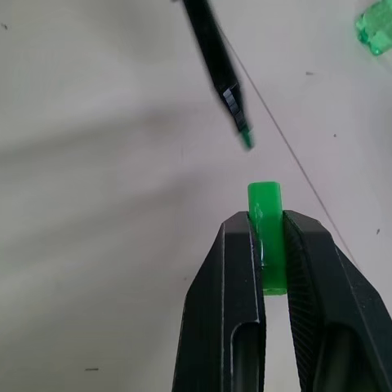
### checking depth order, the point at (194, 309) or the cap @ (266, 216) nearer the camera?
point at (194, 309)

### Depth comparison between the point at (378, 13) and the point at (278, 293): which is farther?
point at (378, 13)

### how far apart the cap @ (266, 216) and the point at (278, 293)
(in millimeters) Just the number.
22

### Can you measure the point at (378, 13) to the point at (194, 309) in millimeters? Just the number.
471

